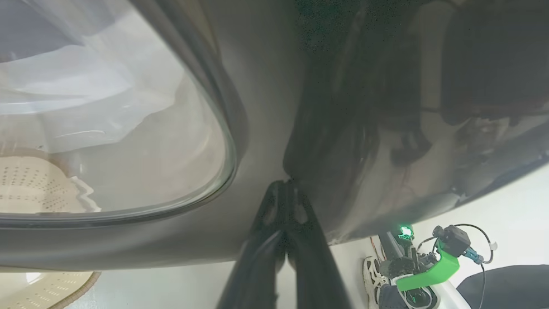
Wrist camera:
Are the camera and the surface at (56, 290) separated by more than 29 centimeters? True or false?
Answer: True
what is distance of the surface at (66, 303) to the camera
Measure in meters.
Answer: 0.452 meters or so.
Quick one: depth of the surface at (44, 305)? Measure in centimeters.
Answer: I'd say 44.7 centimeters.
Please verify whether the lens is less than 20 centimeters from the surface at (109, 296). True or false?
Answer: False
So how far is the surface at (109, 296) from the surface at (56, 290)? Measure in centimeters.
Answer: They're about 8.3 centimeters apart.
